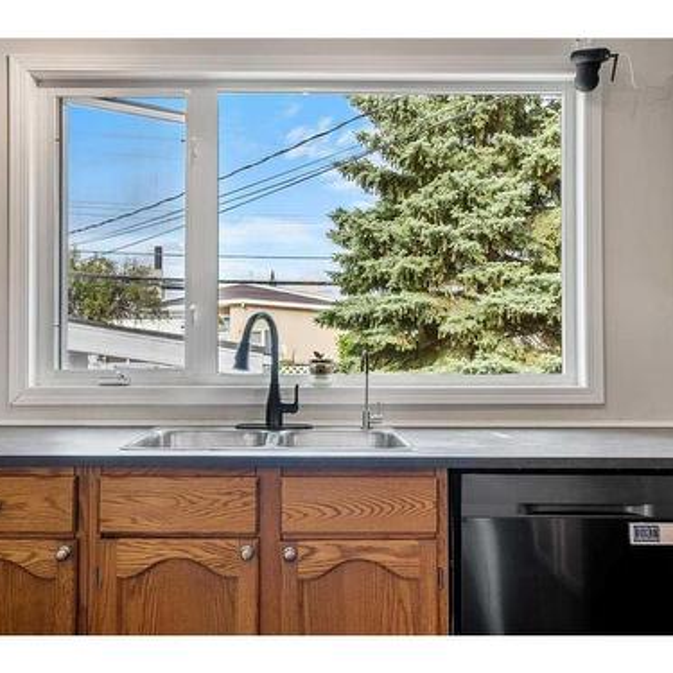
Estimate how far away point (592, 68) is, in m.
2.336
